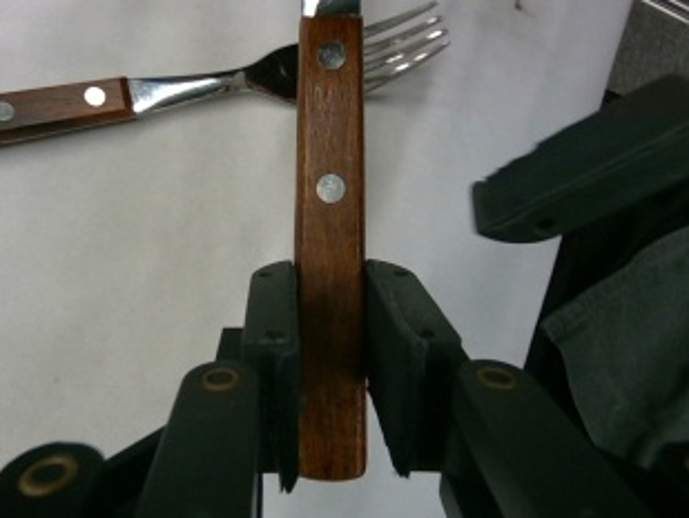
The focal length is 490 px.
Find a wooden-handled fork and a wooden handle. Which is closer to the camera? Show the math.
Wooden-handled fork: pixel (94, 101), depth: about 14.9 cm
Wooden handle: pixel (331, 144), depth: about 8.8 cm
Comparison: 8.8 < 14.9
Closer to the camera: wooden handle
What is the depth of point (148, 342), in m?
0.153
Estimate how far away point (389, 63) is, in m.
0.174
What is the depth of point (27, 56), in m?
0.156
